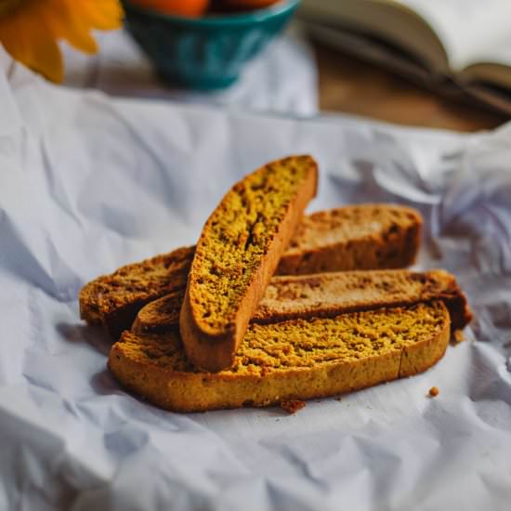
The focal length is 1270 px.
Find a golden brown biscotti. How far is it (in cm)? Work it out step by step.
Location: (286, 360)
Edges: (119, 380), (448, 338)
Size in pixels = sqrt((448 - 119)^2 + (380 - 338)^2) = 332 px
True size: about 11.5 cm
Distance from the camera = focal length * true size / size in pixels = 1270 * 11.5 / 332 = 44.0 cm
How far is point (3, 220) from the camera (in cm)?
46.0
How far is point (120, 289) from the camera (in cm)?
46.1
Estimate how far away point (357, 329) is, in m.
0.46
